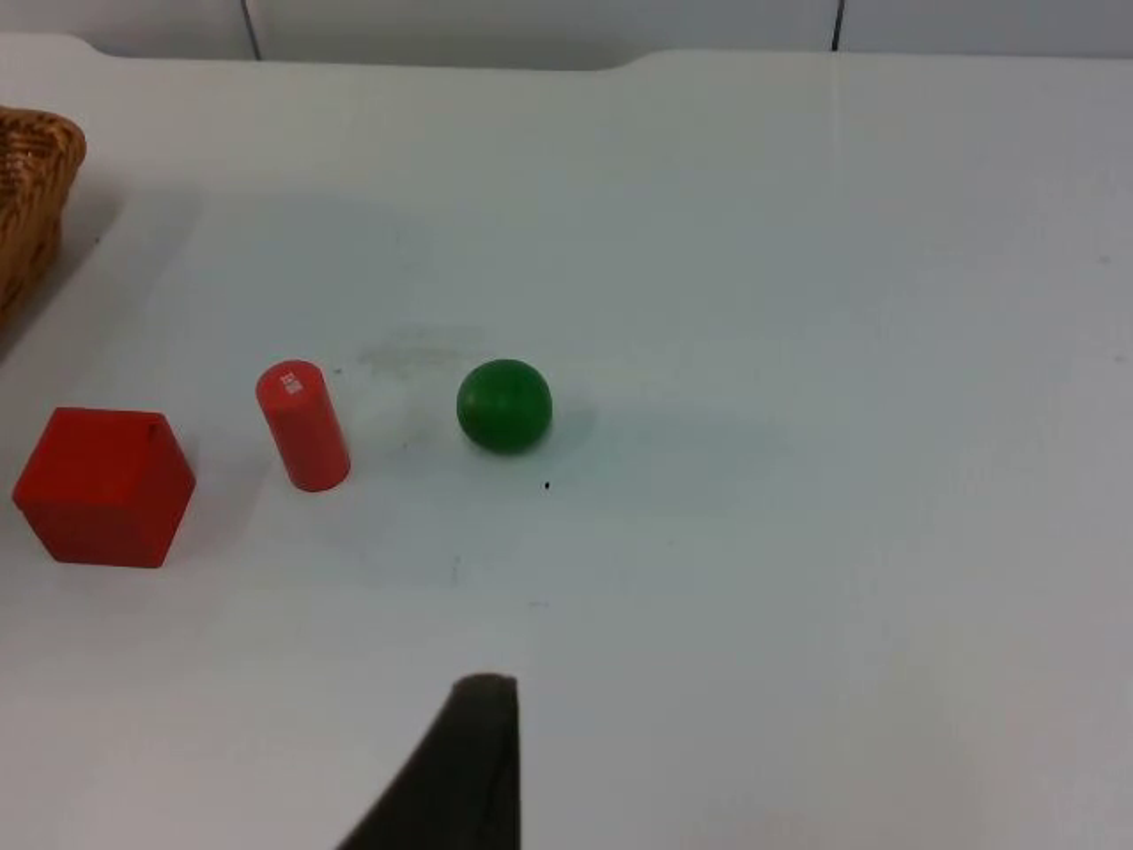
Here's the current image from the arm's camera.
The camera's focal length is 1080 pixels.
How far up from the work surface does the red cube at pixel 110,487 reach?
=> 4.9 centimetres
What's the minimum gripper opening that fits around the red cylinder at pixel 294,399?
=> 2.7 centimetres
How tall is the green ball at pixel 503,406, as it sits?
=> 3.7 centimetres
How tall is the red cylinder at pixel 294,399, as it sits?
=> 6.2 centimetres
